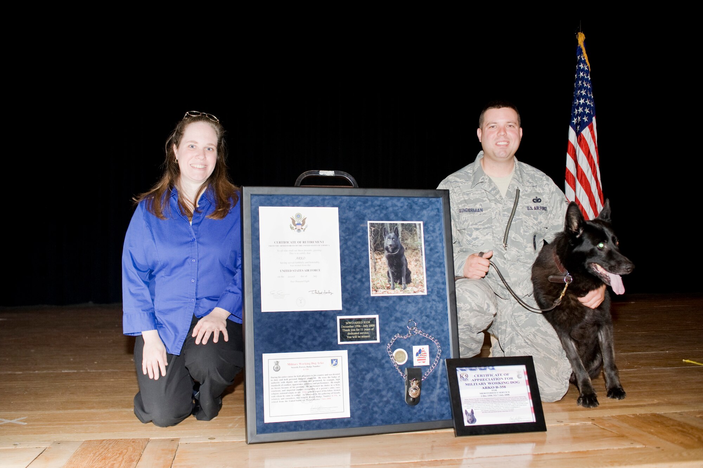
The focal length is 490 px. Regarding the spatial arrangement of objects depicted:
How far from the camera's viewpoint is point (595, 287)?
2.10 meters

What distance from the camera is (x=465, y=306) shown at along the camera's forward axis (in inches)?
85.3

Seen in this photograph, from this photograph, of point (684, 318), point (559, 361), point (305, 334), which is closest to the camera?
point (305, 334)

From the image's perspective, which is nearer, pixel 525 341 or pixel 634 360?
pixel 525 341

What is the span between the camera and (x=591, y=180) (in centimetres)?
460

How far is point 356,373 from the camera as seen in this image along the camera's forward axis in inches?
60.7

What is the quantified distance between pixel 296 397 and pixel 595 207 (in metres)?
4.00

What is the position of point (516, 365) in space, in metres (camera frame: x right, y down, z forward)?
(0.56, 0.45, 1.67)

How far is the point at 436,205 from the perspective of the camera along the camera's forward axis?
1.72 m

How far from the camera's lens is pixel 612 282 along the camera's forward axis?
2.04 metres

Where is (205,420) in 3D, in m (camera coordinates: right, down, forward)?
(-0.57, 0.72, 1.91)

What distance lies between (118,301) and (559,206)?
526cm

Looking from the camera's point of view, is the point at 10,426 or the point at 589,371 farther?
the point at 589,371

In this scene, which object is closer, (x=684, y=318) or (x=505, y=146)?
(x=505, y=146)

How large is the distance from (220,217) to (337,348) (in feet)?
2.39

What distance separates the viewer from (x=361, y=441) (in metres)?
1.55

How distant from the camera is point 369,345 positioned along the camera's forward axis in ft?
5.17

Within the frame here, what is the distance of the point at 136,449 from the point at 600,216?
2.06 metres

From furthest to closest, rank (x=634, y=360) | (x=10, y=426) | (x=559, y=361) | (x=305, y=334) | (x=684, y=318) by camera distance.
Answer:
(x=684, y=318), (x=634, y=360), (x=559, y=361), (x=10, y=426), (x=305, y=334)

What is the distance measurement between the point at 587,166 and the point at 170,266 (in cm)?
414

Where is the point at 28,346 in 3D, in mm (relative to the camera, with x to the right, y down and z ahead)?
(-2323, 810, 3537)

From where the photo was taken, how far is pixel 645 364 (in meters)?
2.84

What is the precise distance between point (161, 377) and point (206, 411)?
0.73ft
